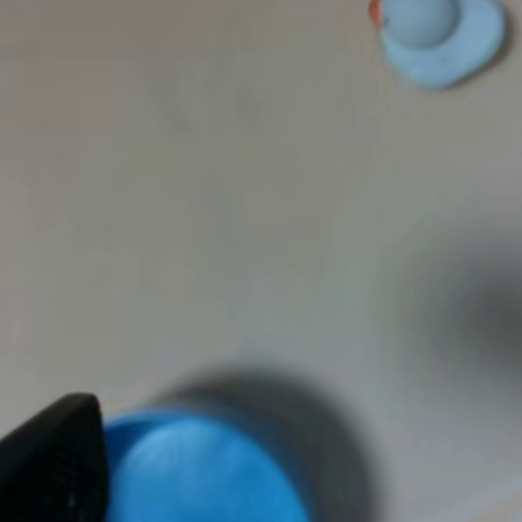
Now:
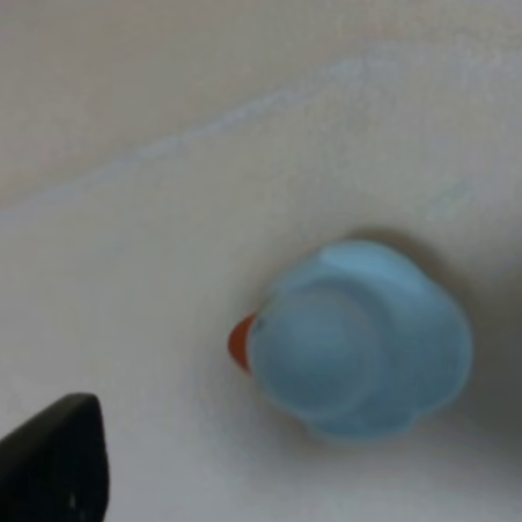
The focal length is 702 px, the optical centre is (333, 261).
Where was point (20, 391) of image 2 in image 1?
[215, 75]
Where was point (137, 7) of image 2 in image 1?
out of view
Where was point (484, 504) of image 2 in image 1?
[506, 152]
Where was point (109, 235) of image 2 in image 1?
out of view
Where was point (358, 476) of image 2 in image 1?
[426, 133]
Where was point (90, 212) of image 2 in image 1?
out of view
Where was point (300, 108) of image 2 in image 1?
out of view
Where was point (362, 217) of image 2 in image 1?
out of view
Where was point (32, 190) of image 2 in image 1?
out of view
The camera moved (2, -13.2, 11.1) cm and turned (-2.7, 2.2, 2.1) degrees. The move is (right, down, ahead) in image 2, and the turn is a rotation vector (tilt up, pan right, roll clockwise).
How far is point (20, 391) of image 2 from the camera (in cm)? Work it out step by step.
Same point in image 1: (215, 75)
Lens distortion: small
With the camera's turn undone = (215, 75) rotated by (2.7, -2.2, -2.1) degrees = (178, 43)
Parallax in y = 43 - 391 = -348 px
Pixels from centre = 43 - 261 = -218 px
Depth = (focal length · move down - pixels from centre · move ahead) / parallax = (702 · (-13.2) - (-218) · 11.1) / (-348) = (-9266.4 - (-2419.8)) / (-348) = -6846.6 / (-348) = 19.7 cm
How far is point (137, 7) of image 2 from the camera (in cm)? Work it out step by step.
Same point in image 1: out of view, so can't triangulate
Depth by eye ≈ 19.6 cm
